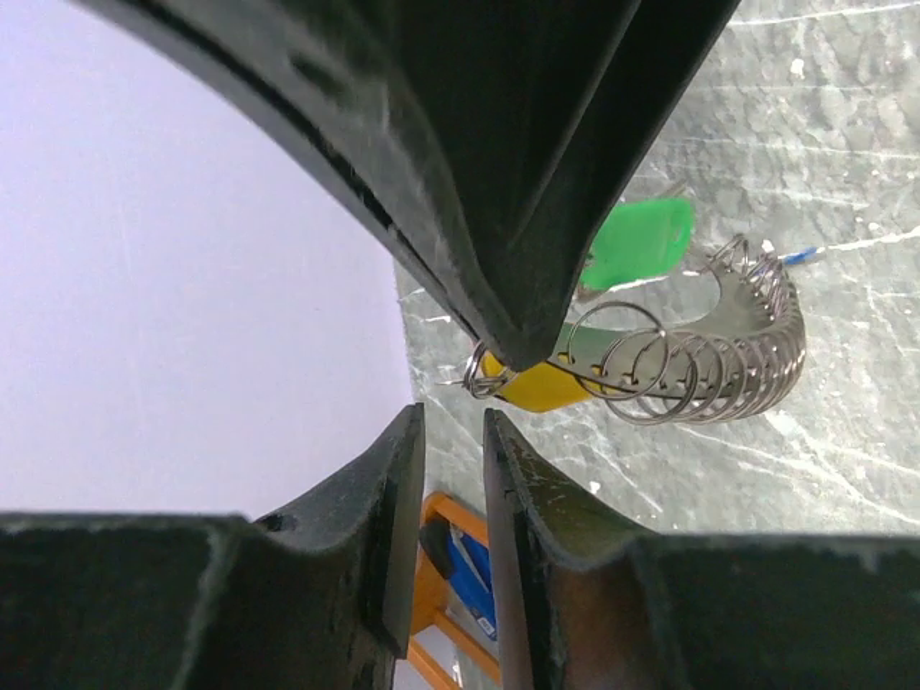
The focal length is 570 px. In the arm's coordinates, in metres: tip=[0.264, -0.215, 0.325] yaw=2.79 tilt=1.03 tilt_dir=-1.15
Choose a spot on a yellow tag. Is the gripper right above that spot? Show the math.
Yellow tag: at (541, 388)
Where the gripper would land: (851, 310)
Offset right in the image ≈ 0.024 m (measured parallel to the ground, though from here the point appears left of the landing spot)
Offset up in the image ≈ 0.013 m (measured parallel to the ground, though from here the point appears below the landing spot)
Image right, in the arm's axes = (cos(yaw), sin(yaw)) = (cos(2.79), sin(2.79)) = (-0.939, 0.344)
Image up, in the arm's axes = (-sin(yaw), cos(yaw)) = (-0.344, -0.939)
Move = offset right * image right + offset up * image up = 0.024 * (-0.939, 0.344) + 0.013 * (-0.344, -0.939) = (-0.027, -0.004) m
Target = tip + move = (0.264, -0.215) + (-0.027, -0.004) = (0.237, -0.219) m
Distance to move = sqrt((-0.027)^2 + (-0.004)^2) = 0.027 m
Lined up (within 0.02 m)? 0.027 >= 0.02, so no
